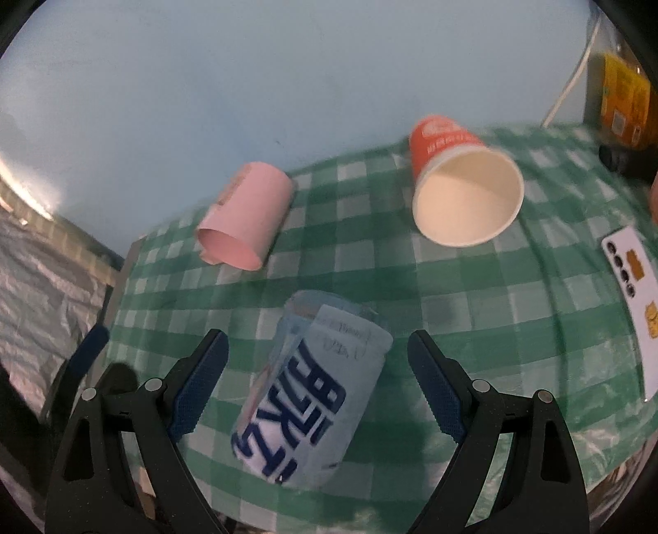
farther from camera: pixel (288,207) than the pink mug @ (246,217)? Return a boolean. true
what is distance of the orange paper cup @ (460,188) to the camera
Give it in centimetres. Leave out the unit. 19.7
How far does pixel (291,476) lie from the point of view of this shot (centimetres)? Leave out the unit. 9.3
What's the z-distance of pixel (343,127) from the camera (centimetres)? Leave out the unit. 27.2
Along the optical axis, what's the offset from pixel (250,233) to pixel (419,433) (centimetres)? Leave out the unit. -8.4
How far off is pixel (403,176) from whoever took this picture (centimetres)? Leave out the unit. 24.7
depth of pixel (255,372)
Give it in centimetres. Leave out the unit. 19.9
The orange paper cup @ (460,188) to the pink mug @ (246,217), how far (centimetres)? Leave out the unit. 19.5
